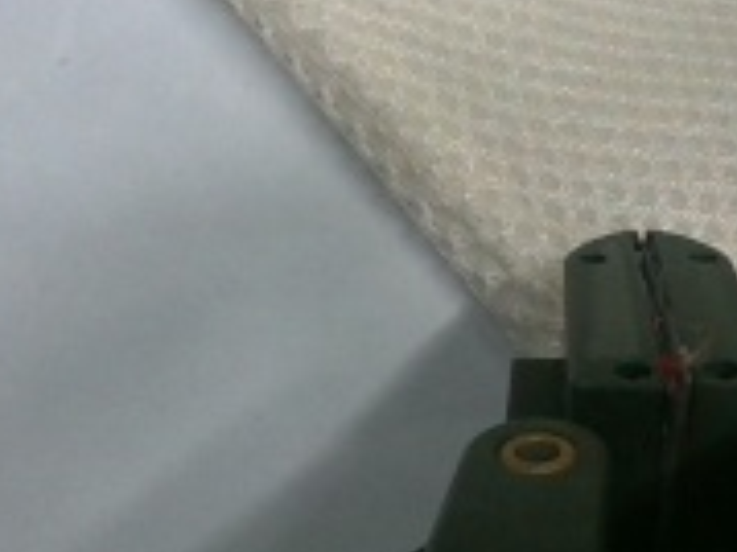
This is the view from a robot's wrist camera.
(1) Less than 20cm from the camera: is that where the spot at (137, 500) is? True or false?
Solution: true
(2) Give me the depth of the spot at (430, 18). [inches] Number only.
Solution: 4.9
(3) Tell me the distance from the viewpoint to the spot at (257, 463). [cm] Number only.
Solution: 10.9
